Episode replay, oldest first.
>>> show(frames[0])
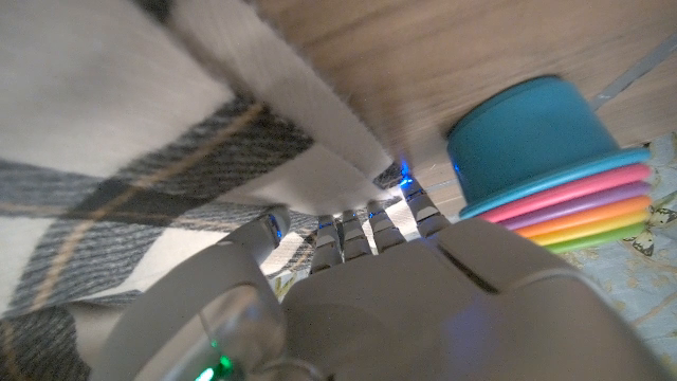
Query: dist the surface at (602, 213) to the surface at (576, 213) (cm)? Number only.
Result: 0.7
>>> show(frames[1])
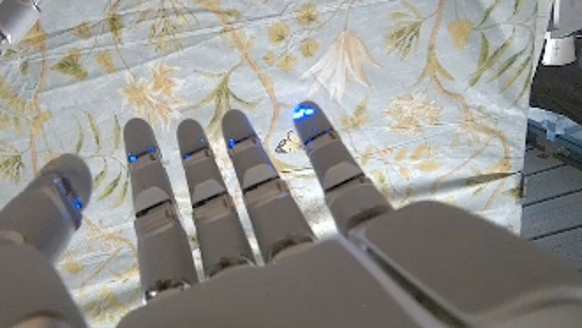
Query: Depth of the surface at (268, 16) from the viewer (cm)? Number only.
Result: 61.8
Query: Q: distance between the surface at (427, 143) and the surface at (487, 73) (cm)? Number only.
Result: 13.0
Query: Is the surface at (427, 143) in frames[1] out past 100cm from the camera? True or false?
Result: false
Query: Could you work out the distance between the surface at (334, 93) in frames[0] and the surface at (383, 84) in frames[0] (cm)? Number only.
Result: 1.9
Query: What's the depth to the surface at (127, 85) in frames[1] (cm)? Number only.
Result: 59.9
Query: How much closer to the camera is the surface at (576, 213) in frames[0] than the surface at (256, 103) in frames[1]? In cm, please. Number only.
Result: 56.5
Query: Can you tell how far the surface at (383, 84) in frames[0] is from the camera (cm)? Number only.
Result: 8.6
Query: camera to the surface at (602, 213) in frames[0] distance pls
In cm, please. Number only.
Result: 9.3
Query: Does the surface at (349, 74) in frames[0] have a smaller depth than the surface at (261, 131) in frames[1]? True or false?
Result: true
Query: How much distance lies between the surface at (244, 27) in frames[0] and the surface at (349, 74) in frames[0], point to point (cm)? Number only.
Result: 3.4
